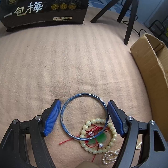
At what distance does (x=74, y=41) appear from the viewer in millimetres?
157

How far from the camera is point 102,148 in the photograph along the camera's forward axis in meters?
0.102

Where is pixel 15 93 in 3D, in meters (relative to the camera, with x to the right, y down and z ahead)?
(-0.111, 0.017, 0.103)

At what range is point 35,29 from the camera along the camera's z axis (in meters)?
0.150

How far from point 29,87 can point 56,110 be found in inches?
2.33

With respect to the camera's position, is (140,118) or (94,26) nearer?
(140,118)

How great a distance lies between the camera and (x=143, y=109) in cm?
13.7

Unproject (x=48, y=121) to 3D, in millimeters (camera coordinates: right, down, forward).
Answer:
(-35, 37, 73)

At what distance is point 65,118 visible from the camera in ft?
0.361

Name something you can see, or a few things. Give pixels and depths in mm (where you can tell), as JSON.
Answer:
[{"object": "blue bangle", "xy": [84, 116]}, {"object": "beige blanket", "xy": [69, 61], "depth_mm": 139}]

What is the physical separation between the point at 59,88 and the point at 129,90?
12.5cm

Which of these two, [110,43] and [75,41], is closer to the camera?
[75,41]

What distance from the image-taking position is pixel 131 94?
0.142 m

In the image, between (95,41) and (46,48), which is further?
(95,41)

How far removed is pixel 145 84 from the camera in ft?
0.501

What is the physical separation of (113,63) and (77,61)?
2.84 inches

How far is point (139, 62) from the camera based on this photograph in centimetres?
15.7

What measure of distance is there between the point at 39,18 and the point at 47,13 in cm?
2.1
